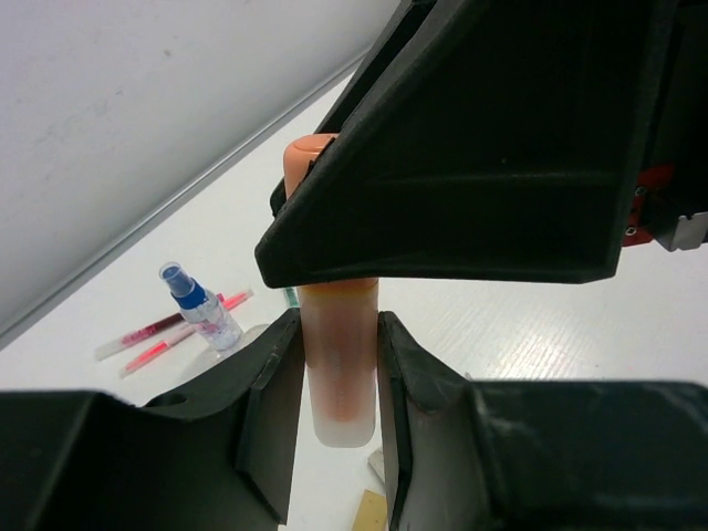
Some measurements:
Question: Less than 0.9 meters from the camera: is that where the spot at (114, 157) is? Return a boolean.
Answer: true

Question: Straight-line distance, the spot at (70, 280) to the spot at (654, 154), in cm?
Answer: approx 63 centimeters

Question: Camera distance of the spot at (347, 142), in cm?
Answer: Depth: 8 centimeters.

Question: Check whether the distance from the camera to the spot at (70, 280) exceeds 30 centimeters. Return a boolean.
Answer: true

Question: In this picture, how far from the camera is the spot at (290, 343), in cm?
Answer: Somewhere near 11 centimeters.

